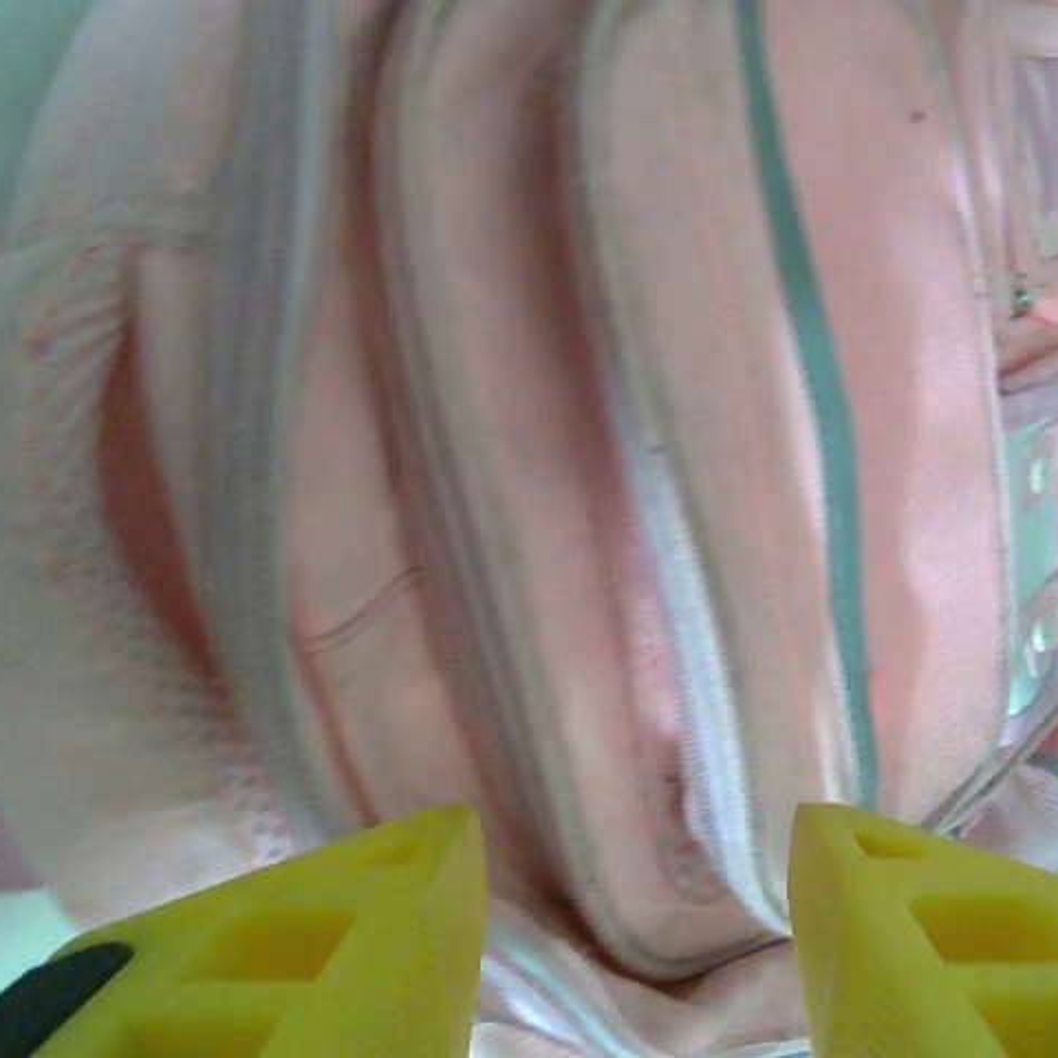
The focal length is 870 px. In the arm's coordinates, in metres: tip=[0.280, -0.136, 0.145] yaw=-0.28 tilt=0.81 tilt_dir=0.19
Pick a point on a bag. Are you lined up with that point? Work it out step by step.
Bag: at (574, 417)
Going straight down, the gripper lands at: (368, 716)
Gap right in the image ~ 0.038 m
Gap up in the image ~ 0.047 m
Image right, in the arm's axes = (cos(yaw), sin(yaw)) = (cos(-0.28), sin(-0.28)) = (0.961, -0.276)
Image up, in the arm's axes = (-sin(yaw), cos(yaw)) = (0.276, 0.961)
Move = gap right * image right + gap up * image up = 0.038 * (0.961, -0.276) + 0.047 * (0.276, 0.961) = (0.049, 0.035) m
New position = tip + move = (0.280, -0.136) + (0.049, 0.035) = (0.329, -0.101) m
Length of the move = sqrt(0.049**2 + 0.035**2) = 0.060 m
Lined up (within 0.02 m)? 0.060 >= 0.02, so no
